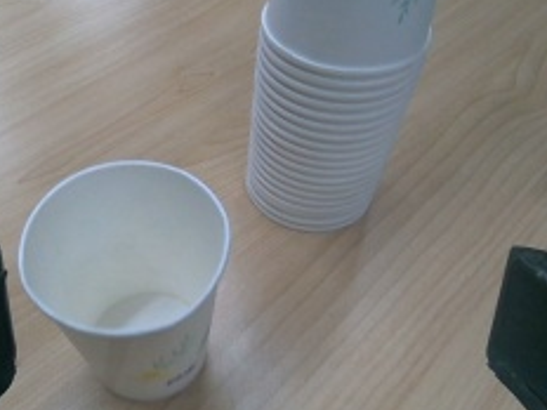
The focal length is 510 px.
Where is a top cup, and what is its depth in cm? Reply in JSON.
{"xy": [345, 29], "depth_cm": 18.6}
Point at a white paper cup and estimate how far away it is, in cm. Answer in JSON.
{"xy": [123, 253], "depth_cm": 23.0}
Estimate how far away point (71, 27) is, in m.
0.390
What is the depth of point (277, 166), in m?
0.249
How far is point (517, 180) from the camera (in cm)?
30.3
